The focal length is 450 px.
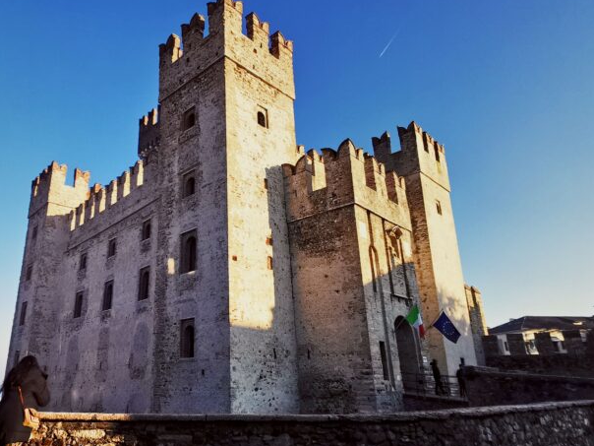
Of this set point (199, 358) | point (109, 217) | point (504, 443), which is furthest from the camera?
point (109, 217)

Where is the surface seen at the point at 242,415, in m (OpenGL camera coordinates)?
(-0.70, -2.44, -5.71)

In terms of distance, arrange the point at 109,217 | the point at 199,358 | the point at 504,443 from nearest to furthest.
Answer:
the point at 504,443 < the point at 199,358 < the point at 109,217

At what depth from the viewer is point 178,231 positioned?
617 inches

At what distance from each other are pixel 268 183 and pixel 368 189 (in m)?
3.52

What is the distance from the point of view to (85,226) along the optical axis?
22.6 meters

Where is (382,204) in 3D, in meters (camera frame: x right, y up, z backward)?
(3.05, 0.70, -17.61)

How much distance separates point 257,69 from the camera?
1791 cm

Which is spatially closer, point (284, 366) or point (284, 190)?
point (284, 366)

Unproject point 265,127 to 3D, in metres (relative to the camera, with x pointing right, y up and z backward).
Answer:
(-1.28, 3.70, -17.57)

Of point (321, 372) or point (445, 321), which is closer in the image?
point (321, 372)

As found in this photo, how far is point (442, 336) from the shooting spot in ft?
59.9

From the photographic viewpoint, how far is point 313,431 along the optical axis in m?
5.96

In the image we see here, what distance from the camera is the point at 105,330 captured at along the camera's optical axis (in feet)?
60.2

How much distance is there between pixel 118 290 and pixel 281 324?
777 centimetres

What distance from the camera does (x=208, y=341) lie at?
1353cm

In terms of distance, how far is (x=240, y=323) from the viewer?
1361cm

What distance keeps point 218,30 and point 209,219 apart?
7.54 m

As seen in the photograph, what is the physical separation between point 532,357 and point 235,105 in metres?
16.9

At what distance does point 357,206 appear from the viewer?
15.6 meters

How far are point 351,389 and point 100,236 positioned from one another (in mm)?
13809

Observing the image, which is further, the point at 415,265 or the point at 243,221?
the point at 415,265

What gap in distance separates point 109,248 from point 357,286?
1175 centimetres
